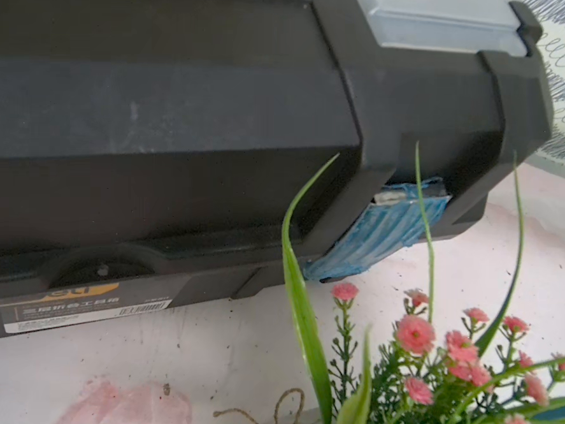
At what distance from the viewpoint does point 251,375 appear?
10.49 inches

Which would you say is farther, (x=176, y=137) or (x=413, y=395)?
(x=413, y=395)

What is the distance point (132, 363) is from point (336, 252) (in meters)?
0.136

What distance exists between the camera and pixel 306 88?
13.6 cm

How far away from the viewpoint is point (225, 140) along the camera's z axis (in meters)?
0.123

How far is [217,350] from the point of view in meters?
0.265

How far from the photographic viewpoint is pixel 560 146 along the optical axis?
517mm

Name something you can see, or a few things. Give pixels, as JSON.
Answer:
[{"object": "pink plant", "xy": [436, 412]}]

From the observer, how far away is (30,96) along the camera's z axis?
10.0 cm

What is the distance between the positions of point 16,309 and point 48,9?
130 millimetres

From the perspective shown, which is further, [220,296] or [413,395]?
[220,296]

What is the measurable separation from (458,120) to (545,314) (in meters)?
0.295

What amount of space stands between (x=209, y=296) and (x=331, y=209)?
0.123 metres

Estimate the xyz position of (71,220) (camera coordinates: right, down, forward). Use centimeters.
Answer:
(-6.7, 0.3, 13.0)

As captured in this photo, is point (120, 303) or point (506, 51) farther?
point (120, 303)

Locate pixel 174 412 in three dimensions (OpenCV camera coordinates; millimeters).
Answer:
(-63, 108, 239)

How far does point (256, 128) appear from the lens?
5.02 inches

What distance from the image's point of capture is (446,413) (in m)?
0.152
